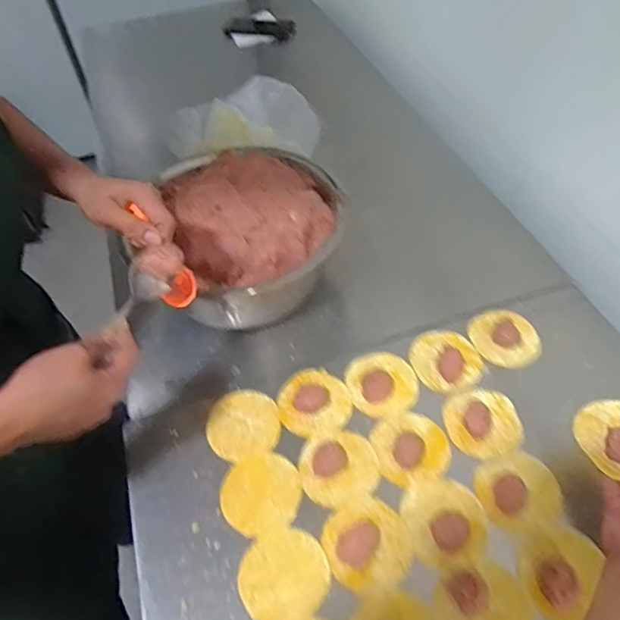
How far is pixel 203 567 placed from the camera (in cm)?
50.8

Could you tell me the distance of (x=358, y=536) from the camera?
20.21 inches

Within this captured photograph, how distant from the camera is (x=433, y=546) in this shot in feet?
1.661

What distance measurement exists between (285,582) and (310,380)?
8.61 inches

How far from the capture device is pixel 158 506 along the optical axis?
21.60 inches

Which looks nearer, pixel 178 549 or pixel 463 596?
pixel 463 596

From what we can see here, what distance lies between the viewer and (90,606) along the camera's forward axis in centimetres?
75.5

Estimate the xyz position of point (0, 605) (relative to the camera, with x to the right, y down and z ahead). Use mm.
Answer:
(-394, 377, 671)

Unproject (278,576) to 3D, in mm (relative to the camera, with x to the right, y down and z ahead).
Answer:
(-30, 251, 497)

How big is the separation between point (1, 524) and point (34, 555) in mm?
74

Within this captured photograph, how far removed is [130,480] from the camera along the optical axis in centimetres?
56.9

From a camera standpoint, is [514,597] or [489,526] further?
[489,526]

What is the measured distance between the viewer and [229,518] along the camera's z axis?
1.754ft

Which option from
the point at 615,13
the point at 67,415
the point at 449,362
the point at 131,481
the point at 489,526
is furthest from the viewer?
the point at 615,13

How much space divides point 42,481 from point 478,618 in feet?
1.708

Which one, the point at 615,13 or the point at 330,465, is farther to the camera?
the point at 615,13

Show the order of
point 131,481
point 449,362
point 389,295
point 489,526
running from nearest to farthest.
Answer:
point 489,526
point 131,481
point 449,362
point 389,295

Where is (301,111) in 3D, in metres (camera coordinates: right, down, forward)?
(-0.015, -0.351, 0.933)

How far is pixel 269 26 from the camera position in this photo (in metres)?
1.236

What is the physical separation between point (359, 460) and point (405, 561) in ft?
0.352

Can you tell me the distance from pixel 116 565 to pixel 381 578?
471 millimetres

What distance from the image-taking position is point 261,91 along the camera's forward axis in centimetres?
92.2

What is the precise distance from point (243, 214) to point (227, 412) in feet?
0.829
